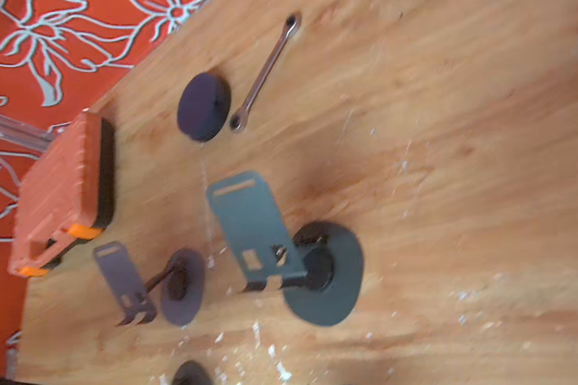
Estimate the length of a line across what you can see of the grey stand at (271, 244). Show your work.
Real span ≈ 13.5 cm
Endpoints: (210, 206), (357, 297)
Span in the image = sqrt((357 - 210)^2 + (297 - 206)^2) = 173 px
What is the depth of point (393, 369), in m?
0.28
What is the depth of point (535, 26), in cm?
27.3
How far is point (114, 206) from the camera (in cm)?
62.6
